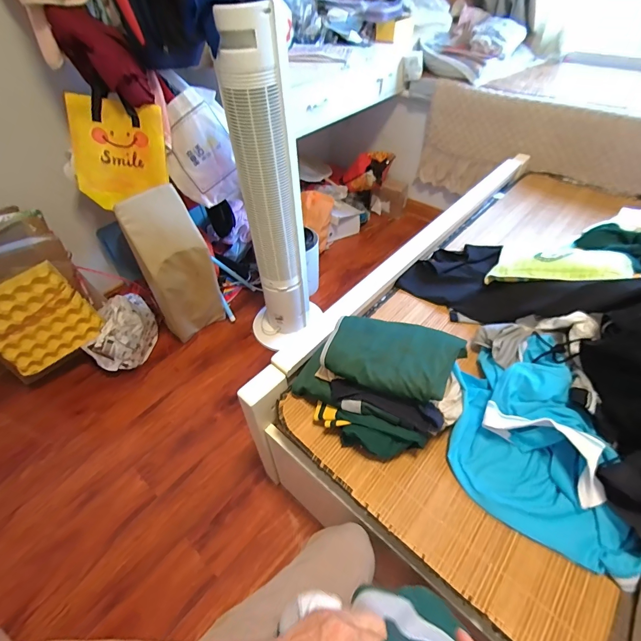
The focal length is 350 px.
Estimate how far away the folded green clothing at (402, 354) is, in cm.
68.1
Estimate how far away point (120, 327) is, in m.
1.312
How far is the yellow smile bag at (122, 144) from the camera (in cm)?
104.8
